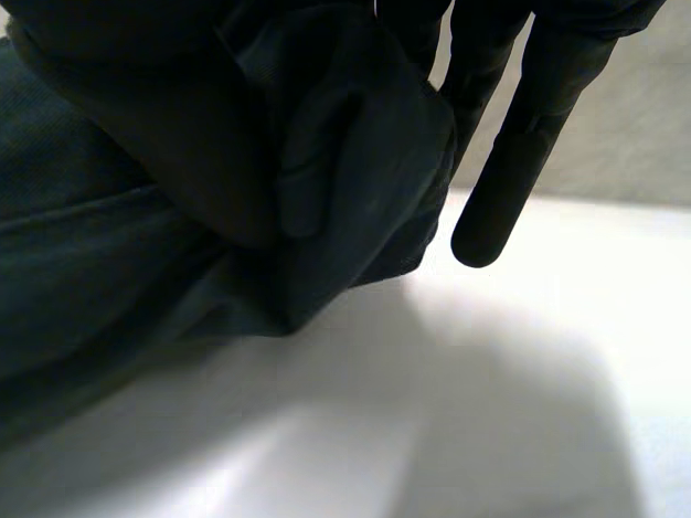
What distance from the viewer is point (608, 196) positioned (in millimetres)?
522

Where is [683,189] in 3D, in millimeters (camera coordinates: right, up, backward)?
(383, 79, -487)

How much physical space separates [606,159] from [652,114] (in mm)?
63

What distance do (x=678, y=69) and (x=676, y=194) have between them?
0.445 feet

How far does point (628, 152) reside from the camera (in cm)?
49.9

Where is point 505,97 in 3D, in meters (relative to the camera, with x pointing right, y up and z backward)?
(0.198, 0.200, -0.536)

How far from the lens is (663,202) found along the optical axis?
499 mm

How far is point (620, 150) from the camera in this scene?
50.2 cm

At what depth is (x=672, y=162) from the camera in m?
0.485

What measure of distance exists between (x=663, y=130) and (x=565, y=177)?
0.108m

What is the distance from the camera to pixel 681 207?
0.493 meters

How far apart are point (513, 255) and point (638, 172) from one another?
1.034 feet

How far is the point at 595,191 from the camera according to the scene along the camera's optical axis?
1.726 ft

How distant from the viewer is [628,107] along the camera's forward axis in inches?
19.17

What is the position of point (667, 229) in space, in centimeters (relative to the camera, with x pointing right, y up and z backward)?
(28.8, 2.7, -38.7)

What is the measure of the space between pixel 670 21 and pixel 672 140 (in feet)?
0.403

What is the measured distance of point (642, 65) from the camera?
1.543ft
